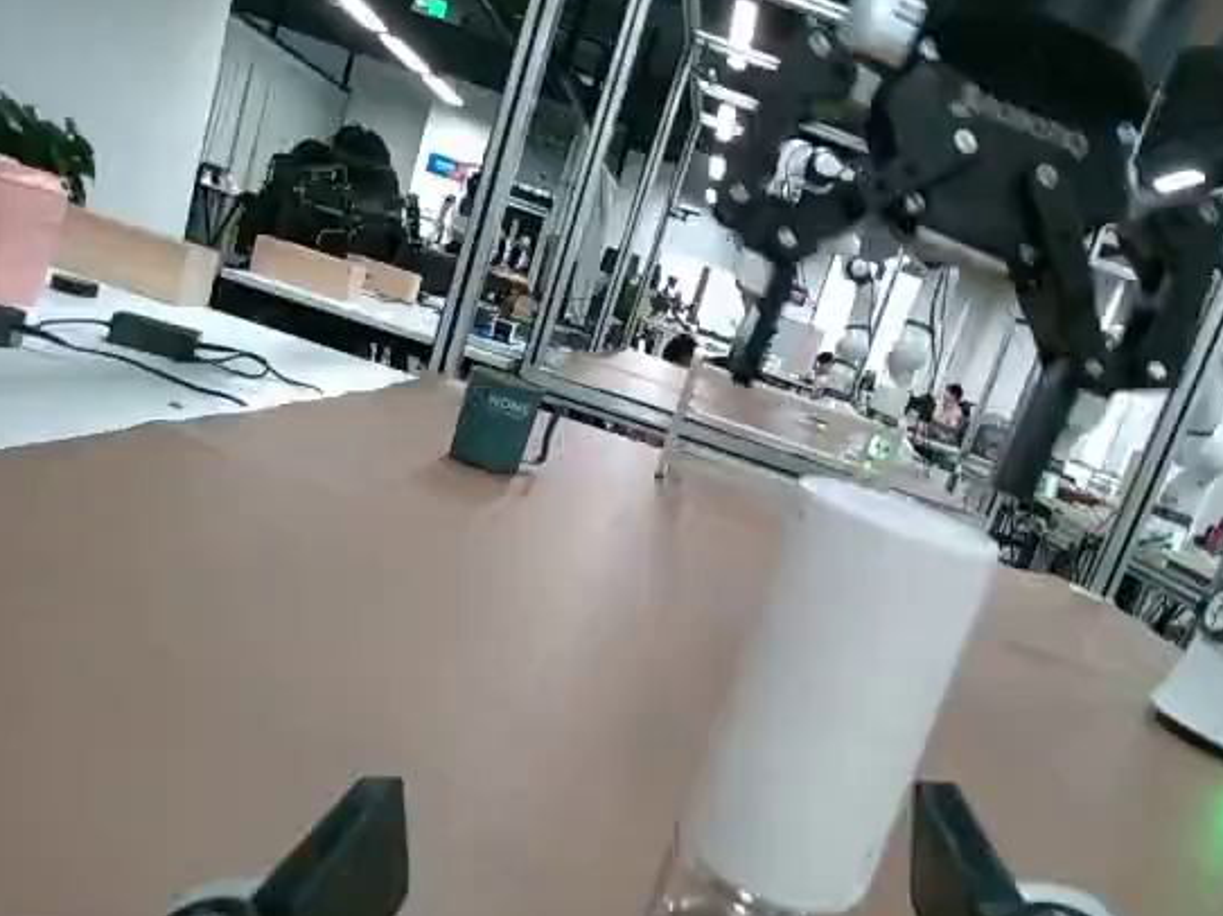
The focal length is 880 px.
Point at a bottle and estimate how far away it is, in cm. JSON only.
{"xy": [881, 580], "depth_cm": 23.7}
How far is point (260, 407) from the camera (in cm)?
90.5
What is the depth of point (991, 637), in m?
0.942
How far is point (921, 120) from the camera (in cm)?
33.6
